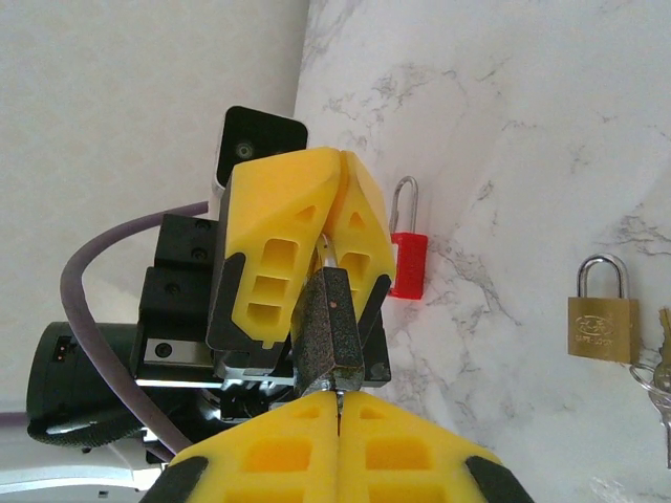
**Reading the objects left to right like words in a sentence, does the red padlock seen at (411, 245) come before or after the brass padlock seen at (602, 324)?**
Before.

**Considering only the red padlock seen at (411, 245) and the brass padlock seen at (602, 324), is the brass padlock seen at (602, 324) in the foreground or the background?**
The foreground.

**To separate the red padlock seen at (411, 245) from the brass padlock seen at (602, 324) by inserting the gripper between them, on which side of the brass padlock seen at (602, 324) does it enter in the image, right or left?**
Left.

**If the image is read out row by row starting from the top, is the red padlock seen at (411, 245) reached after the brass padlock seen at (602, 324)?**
No.

